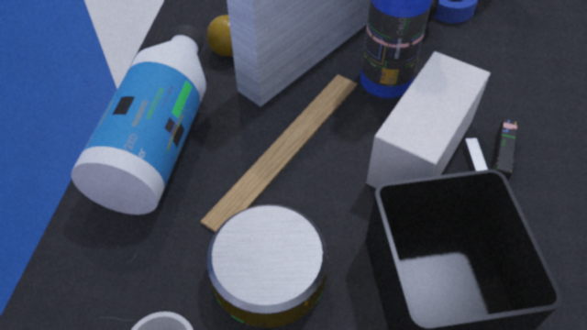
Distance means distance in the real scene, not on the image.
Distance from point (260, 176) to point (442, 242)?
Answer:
6.1 inches.
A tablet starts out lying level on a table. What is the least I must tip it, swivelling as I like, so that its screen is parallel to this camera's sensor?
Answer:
37°.
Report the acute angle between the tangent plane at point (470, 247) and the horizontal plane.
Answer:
0°.
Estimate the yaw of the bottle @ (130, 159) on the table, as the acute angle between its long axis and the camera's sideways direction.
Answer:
78°.
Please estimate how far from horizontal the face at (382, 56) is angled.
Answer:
90°.
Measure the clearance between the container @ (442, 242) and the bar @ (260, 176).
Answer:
3.6 inches.
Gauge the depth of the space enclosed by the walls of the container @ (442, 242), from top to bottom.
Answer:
2.5 inches.
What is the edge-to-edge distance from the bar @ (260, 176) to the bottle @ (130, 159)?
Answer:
1.4 inches.
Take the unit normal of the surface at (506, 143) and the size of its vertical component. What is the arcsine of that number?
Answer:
90°.
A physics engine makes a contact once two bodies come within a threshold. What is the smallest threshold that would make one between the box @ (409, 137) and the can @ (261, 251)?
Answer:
2.8 inches.
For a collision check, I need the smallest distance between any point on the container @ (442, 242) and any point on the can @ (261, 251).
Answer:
1.4 inches.
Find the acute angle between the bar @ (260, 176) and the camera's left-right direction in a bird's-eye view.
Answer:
55°.
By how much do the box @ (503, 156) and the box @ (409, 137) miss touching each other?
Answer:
1.0 inches.
